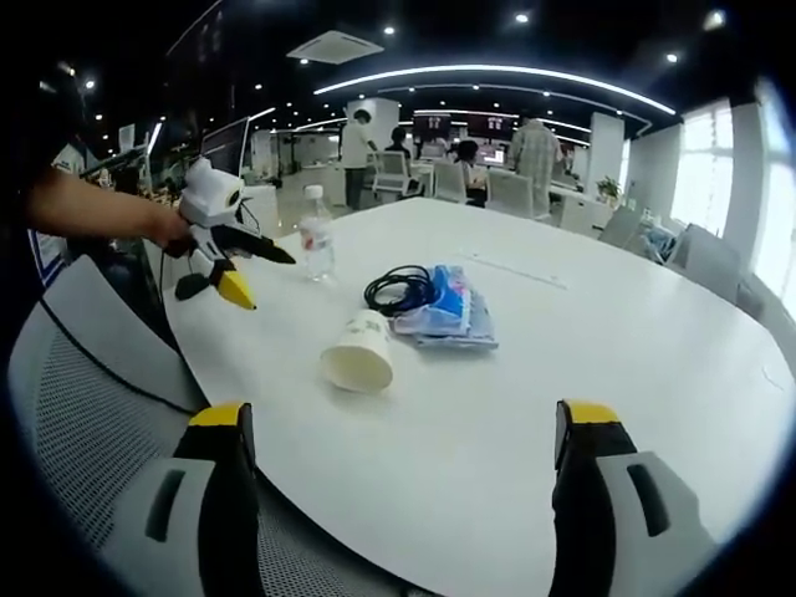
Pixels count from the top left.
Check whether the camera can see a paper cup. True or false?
true

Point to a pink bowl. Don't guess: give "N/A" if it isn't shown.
N/A

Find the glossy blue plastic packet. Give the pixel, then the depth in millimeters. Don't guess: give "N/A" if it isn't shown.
(445, 307), 345 millimetres

